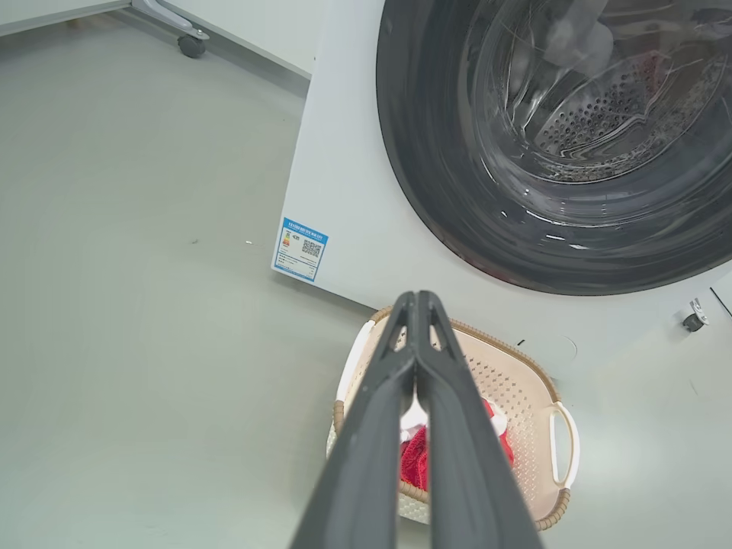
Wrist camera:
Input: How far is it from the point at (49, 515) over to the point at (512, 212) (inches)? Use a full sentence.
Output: The direct distance between the point at (49, 515) and the point at (512, 212) works out to 23.3 in.
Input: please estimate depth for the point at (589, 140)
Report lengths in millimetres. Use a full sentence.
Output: The point at (589, 140) has a depth from the camera of 422 mm.
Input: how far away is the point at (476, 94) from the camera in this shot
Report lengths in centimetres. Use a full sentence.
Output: From the viewpoint of this photo, the point at (476, 94) is 39.4 cm away.
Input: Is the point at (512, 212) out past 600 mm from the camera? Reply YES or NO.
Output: NO
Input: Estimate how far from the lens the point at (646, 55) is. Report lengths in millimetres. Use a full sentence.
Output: The distance between the lens and the point at (646, 55) is 351 mm.
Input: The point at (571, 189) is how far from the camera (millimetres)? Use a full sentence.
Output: Looking through the camera, the point at (571, 189) is about 445 mm away.
